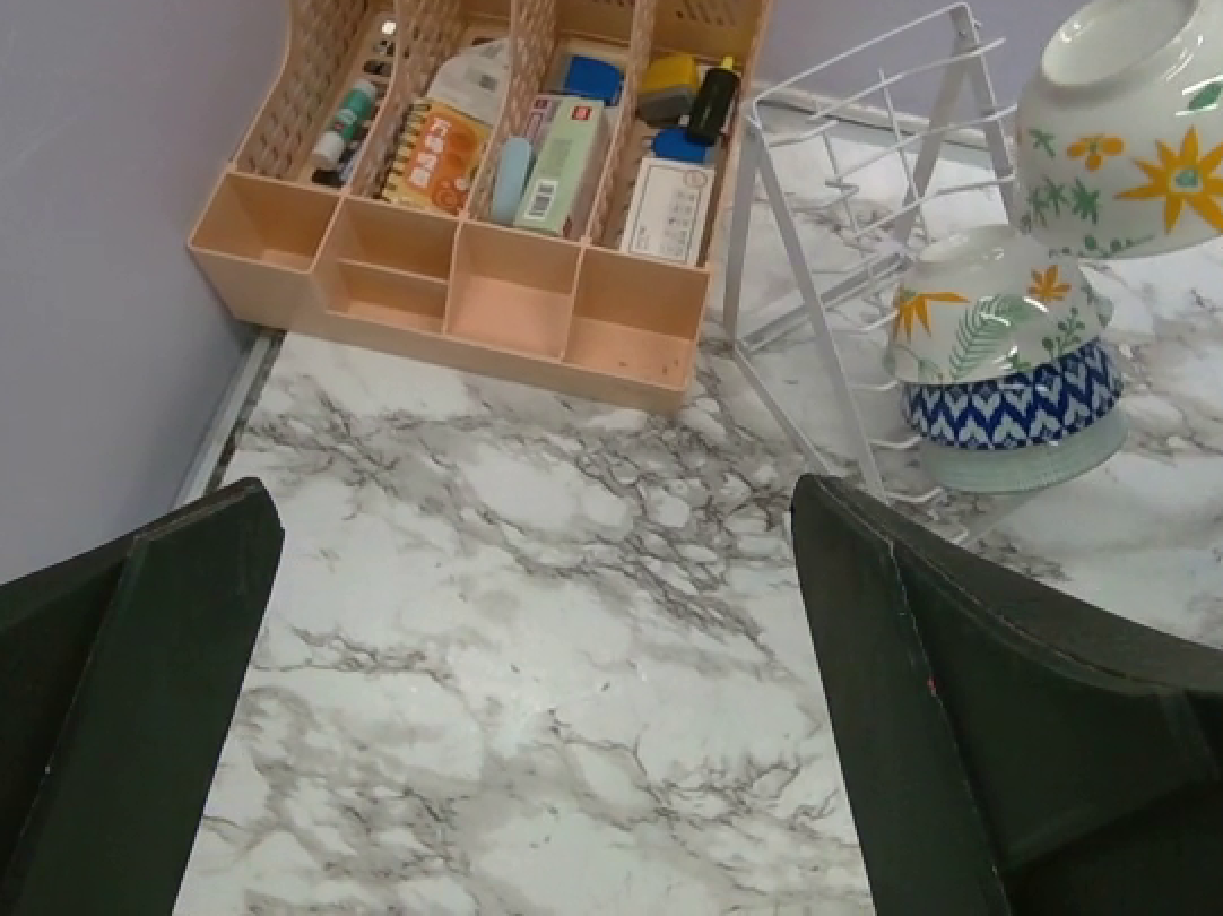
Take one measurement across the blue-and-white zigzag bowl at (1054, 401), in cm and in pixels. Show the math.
True span ≈ 3.9 cm
Edge pixels: (1007, 375), (1024, 445)
Span in pixels = sqrt((1024 - 1007)^2 + (445 - 375)^2) = 72 px
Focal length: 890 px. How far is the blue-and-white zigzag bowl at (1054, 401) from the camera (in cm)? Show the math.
Depth = focal length * true span / span in pixels = 890 * 3.9 / 72 = 48.2 cm
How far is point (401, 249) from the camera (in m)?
0.603
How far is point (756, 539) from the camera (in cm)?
57.1
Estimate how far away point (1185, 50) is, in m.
0.290
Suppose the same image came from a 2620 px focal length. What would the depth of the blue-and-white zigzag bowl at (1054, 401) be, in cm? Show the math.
Depth = focal length * true span / span in pixels = 2620 * 3.9 / 72 = 141.9 cm
